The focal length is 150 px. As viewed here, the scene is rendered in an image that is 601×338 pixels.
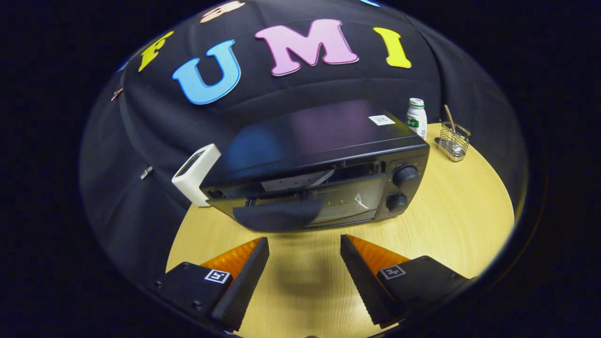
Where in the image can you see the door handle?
(277,213)

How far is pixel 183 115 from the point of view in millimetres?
523

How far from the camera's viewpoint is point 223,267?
8.0 centimetres

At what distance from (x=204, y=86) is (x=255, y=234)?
2.352 ft

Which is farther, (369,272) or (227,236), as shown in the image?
(227,236)

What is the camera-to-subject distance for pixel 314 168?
0.147 metres

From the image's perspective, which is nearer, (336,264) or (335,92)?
(336,264)

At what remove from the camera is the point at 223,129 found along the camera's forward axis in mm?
631

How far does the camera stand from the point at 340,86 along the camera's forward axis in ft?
1.810

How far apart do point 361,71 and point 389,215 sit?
0.674 m

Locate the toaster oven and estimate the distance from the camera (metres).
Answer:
(319, 164), 0.145 metres

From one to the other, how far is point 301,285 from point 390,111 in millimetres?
859

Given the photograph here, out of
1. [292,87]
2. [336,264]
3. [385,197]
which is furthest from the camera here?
[292,87]

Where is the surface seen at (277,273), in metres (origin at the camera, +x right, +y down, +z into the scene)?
(-0.050, 0.207, 0.224)

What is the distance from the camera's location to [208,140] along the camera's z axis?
647 millimetres

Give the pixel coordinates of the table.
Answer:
[446,225]

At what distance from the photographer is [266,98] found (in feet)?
1.854

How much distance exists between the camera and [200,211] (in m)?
0.430

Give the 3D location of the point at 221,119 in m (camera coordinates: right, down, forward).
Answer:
(-0.385, -0.297, 0.593)

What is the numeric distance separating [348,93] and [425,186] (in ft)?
1.782
